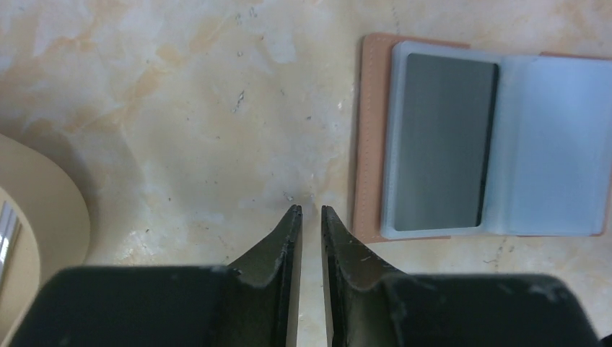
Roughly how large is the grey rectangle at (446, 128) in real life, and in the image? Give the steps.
True span ≈ 8.5 cm
Opposite edges: (438, 227), (453, 57)
Apparent span = √((453 - 438)² + (227 - 57)²) = 171 px
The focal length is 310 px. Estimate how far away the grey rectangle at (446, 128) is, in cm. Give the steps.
Depth = focal length × true span / apparent span = 310 × 8.5 / 171 = 15.4 cm
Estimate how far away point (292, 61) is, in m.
0.148
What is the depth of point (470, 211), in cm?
16.2
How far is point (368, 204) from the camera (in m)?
0.165
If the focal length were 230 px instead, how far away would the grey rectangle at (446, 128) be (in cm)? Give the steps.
Depth = focal length × true span / apparent span = 230 × 8.5 / 171 = 11.4 cm
